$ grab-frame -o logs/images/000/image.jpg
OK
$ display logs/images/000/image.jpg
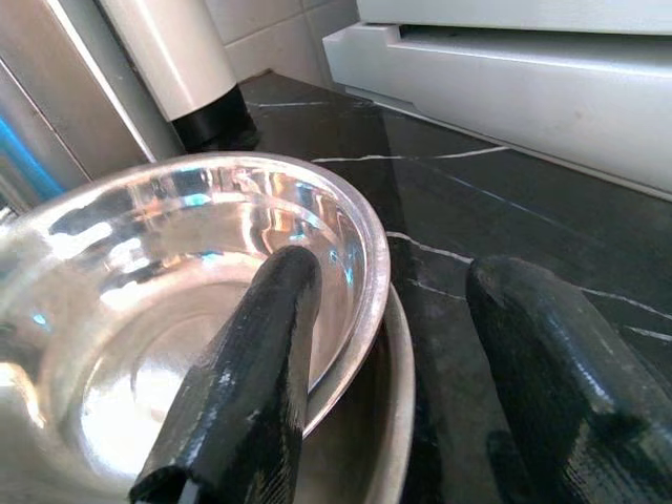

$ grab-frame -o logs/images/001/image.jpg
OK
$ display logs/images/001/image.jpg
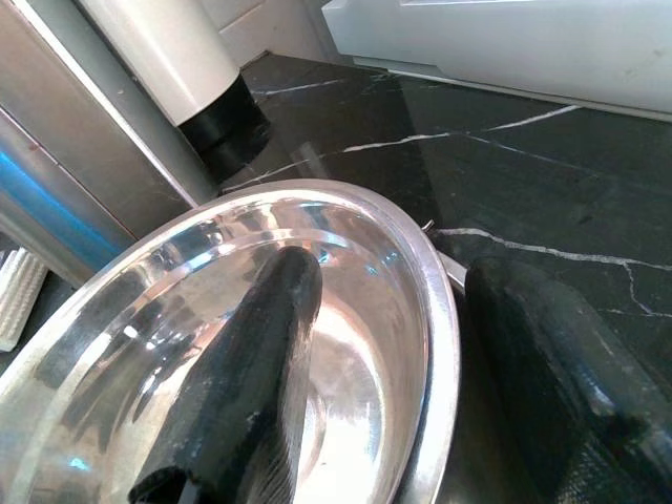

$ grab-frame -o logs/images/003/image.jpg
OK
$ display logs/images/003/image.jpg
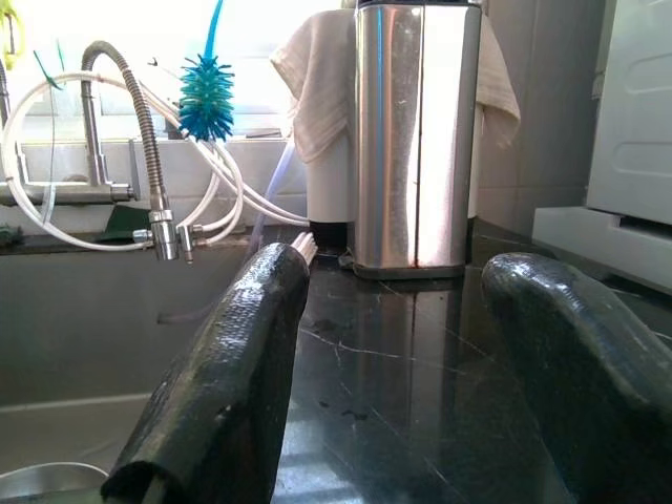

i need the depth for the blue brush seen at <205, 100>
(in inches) Around 17 inches
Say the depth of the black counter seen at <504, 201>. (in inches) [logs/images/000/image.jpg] Around 8 inches
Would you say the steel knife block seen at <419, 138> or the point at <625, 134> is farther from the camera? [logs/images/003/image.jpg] The point at <625, 134>
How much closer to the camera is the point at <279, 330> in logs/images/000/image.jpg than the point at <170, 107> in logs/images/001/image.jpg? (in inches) 9 inches
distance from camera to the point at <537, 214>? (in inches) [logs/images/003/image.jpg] Around 22 inches
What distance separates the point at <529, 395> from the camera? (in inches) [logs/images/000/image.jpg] Around 3 inches
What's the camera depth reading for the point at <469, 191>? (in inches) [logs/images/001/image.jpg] Around 8 inches
